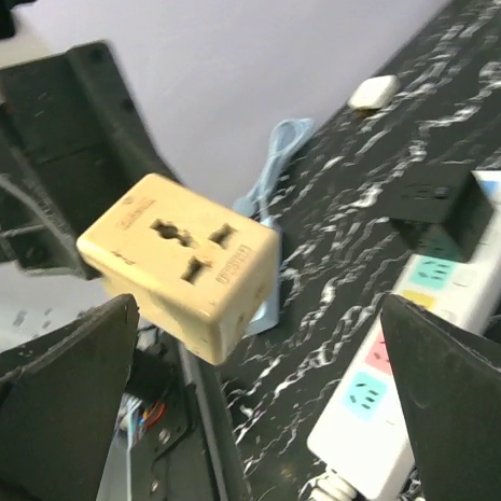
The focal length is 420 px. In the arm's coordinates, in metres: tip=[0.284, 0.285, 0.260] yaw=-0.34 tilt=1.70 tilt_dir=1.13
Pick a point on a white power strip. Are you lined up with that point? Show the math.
White power strip: at (359, 436)
Spot straight below the gripper: (495, 497)
Error right in the image: about -0.075 m
Error up in the image: about 0.052 m
Image right, in the arm's axes = (cos(yaw), sin(yaw)) = (cos(-0.34), sin(-0.34)) = (0.943, -0.333)
Image up, in the arm's axes = (-sin(yaw), cos(yaw)) = (0.333, 0.943)
Move = error right * image right + error up * image up = -0.075 * (0.943, -0.333) + 0.052 * (0.333, 0.943) = (-0.053, 0.074) m
Goal = tip + move = (0.284, 0.285) + (-0.053, 0.074) = (0.231, 0.359) m
Length of the move = sqrt((-0.053)^2 + 0.074^2) = 0.091 m
Lined up (within 0.02 m)? 0.091 >= 0.02, so no
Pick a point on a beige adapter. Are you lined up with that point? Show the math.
Beige adapter: at (196, 263)
Spot straight below the gripper: (495, 497)
Error right in the image: about -0.014 m
Error up in the image: about 0.013 m
Image right, in the arm's axes = (cos(yaw), sin(yaw)) = (cos(-0.34), sin(-0.34)) = (0.943, -0.333)
Image up, in the arm's axes = (-sin(yaw), cos(yaw)) = (0.333, 0.943)
Move = error right * image right + error up * image up = -0.014 * (0.943, -0.333) + 0.013 * (0.333, 0.943) = (-0.009, 0.017) m
Goal = tip + move = (0.284, 0.285) + (-0.009, 0.017) = (0.275, 0.302) m
Length of the move = sqrt((-0.009)^2 + 0.017^2) = 0.019 m
Lined up (within 0.02 m)? 0.019 < 0.02, so yes
